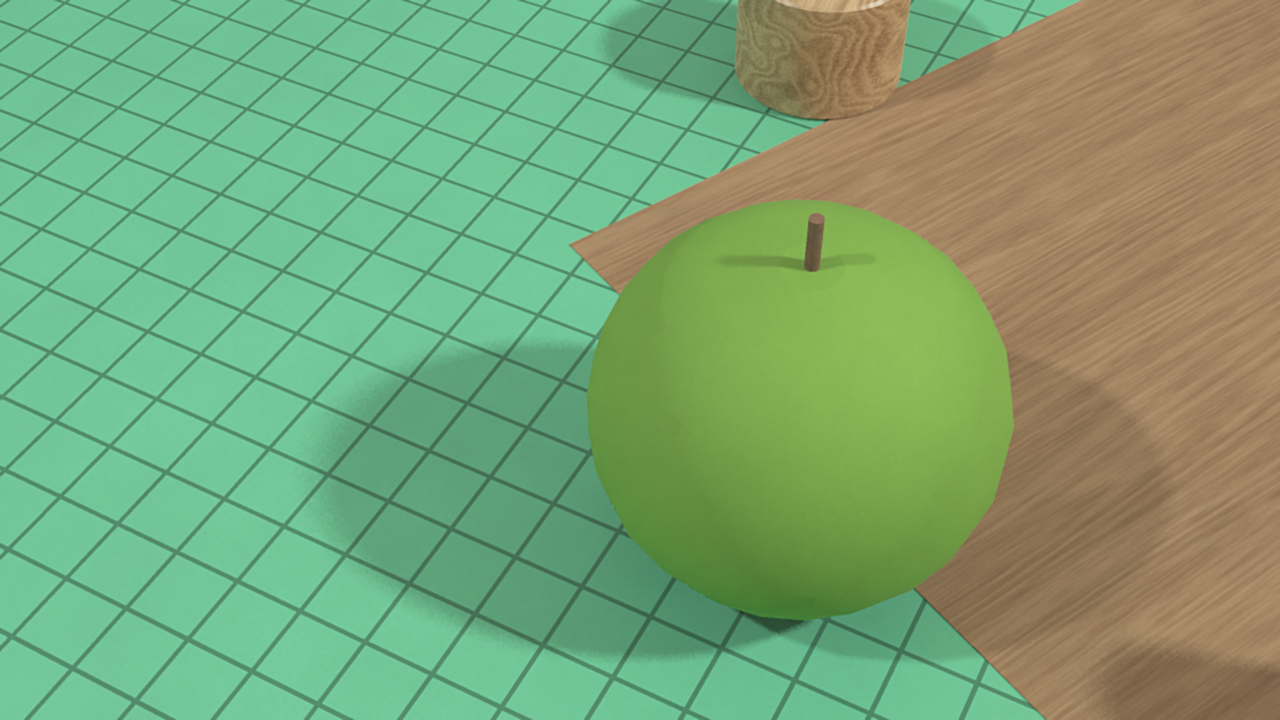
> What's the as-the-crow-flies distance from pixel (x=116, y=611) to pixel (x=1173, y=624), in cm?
19.0
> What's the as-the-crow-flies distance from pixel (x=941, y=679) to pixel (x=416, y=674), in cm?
9.2
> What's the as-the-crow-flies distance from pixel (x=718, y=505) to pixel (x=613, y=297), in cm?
10.5
